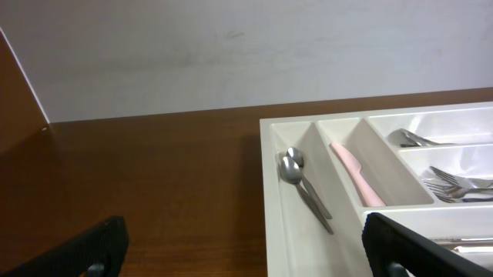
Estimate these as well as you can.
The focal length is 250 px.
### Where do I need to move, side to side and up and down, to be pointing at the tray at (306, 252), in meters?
0.064 metres to the right and 0.155 metres down

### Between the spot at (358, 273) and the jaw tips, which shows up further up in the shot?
the jaw tips

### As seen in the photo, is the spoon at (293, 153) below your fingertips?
no

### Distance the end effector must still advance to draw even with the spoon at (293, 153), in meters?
0.266 metres

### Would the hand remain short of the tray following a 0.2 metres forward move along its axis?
no

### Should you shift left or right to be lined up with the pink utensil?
right

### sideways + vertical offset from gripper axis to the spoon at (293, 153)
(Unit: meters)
0.071 metres to the right and 0.117 metres down

